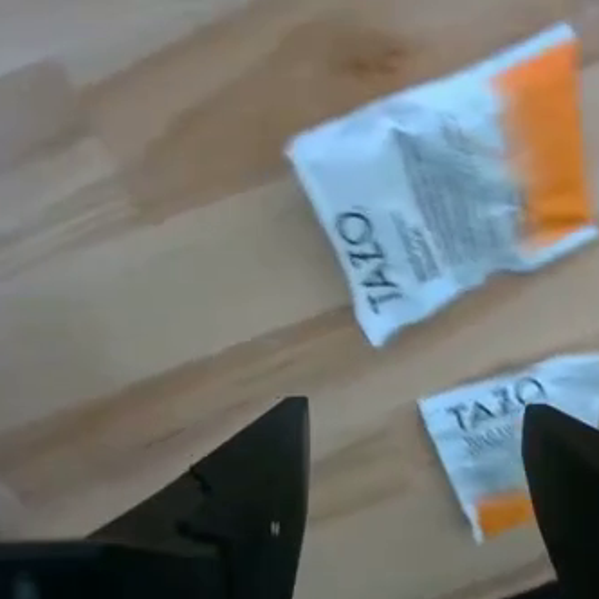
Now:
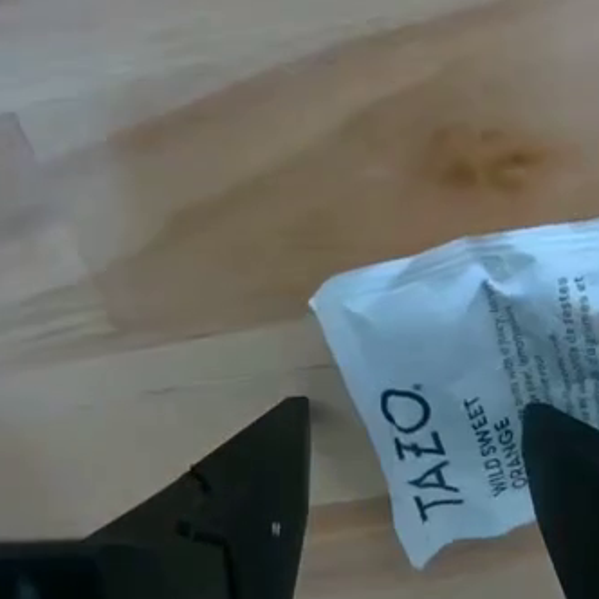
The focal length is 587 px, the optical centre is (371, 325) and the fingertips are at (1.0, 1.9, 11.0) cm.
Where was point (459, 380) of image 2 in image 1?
[384, 199]
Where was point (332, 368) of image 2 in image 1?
[302, 209]
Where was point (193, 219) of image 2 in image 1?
[191, 117]
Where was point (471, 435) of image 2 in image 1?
[398, 240]
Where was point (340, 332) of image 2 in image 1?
[307, 175]
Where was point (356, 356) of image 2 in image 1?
[319, 191]
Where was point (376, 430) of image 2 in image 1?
[337, 246]
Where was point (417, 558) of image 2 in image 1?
[376, 343]
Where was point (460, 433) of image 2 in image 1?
[391, 239]
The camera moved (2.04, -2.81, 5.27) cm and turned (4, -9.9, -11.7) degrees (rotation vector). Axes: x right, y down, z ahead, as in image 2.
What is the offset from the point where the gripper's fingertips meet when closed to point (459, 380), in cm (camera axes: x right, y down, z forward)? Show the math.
Same point in image 1: (384, 199)
Lens distortion: small
Without the rotation = (384, 199) rotated by (-4, 9.9, 11.7) degrees = (507, 254)
Parallax in y = 254 − 380 = -126 px
Pixels from centre = 254 − 325 = -71 px
Depth = (focal length × move down − pixels from centre × move ahead) ÷ parallax = (587 × (-2.81) − (-71) × 5.27) ÷ (-126) = (-1649.47 − (-374.17)) ÷ (-126) = -1275.3 ÷ (-126) = 10.1 cm
Right of the camera = (x − centre x) × depth ÷ focal length = (459 − 371) × 10.1 ÷ 587 = 1.5 cm
Down from the camera = (y − centre y) × depth ÷ focal length = (380 − 325) × 10.1 ÷ 587 = 0.9 cm
From the fingertips = (right, down, depth) − fingertips = (1.5, 0.9, 10.1) − (1.0, 1.9, 11.0) = (0.5, -1.0, -0.9) cm
If I closed now, would that point be between the fingertips? maybe
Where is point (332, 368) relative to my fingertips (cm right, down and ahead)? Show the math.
Same point in image 1: (302, 209)
Lens distortion: small
Without the rotation = (302, 209) rotated by (-4, 9.9, 11.7) degrees = (424, 250)
Parallax in y = 250 − 368 = -118 px
Pixels from centre = 250 − 325 = -75 px
Depth = (focal length × move down − pixels from centre × move ahead) ÷ parallax = (587 × (-2.81) − (-75) × 5.27) ÷ (-118) = (-1649.47 − (-395.25)) ÷ (-118) = -1254.22 ÷ (-118) = 10.6 cm
Right of the camera = (x − centre x) × depth ÷ focal length = (332 − 371) × 10.6 ÷ 587 = -0.7 cm
Down from the camera = (y − centre y) × depth ÷ focal length = (368 − 325) × 10.6 ÷ 587 = 0.8 cm
From the fingertips = (right, down, depth) − fingertips = (-0.7, 0.8, 10.6) − (1.0, 1.9, 11.0) = (-1.7, -1.1, -0.4) cm
If I closed now, would that point be between the fingertips? maybe
